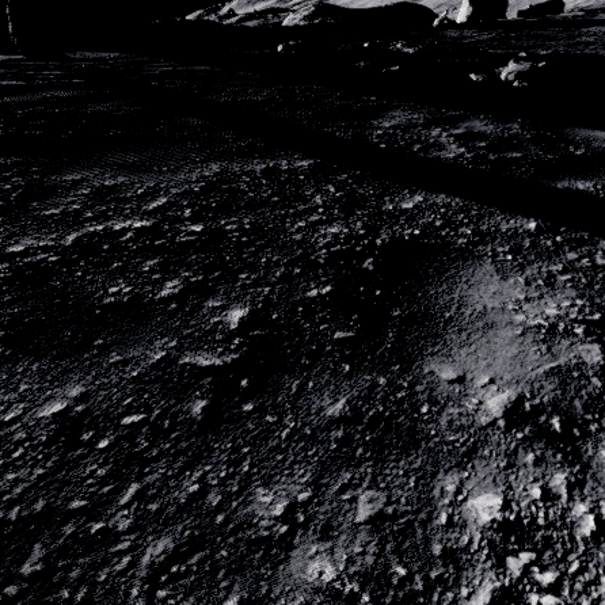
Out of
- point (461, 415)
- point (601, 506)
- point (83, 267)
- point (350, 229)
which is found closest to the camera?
point (601, 506)

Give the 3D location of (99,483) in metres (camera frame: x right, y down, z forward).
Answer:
(-0.51, 0.45, 1.14)

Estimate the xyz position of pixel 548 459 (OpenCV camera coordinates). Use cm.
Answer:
(68, 43, 119)

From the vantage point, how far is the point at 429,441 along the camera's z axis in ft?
4.10

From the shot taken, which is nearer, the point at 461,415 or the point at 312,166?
the point at 461,415

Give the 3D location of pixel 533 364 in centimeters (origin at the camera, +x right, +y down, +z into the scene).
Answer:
(82, 21, 150)

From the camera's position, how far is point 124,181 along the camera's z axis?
9.87 ft

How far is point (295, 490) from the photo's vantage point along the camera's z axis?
1.13m

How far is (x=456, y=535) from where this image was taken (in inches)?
40.6

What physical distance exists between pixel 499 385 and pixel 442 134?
12.1 ft

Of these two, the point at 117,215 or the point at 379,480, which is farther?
the point at 117,215

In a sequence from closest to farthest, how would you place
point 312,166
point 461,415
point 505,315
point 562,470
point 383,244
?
point 562,470 < point 461,415 < point 505,315 < point 383,244 < point 312,166

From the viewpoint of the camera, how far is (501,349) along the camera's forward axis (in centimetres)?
157

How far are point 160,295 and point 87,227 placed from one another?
2.82 ft

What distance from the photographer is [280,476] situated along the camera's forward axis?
3.80 feet

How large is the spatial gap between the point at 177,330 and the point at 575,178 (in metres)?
3.16

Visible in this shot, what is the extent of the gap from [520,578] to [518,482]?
249mm

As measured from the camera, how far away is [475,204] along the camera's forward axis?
2766 mm

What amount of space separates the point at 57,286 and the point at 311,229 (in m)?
1.26

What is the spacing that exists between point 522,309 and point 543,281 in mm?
297

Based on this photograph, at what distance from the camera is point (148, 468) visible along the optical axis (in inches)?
46.3

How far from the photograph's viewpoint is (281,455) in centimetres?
121

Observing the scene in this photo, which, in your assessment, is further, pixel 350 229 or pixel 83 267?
pixel 350 229
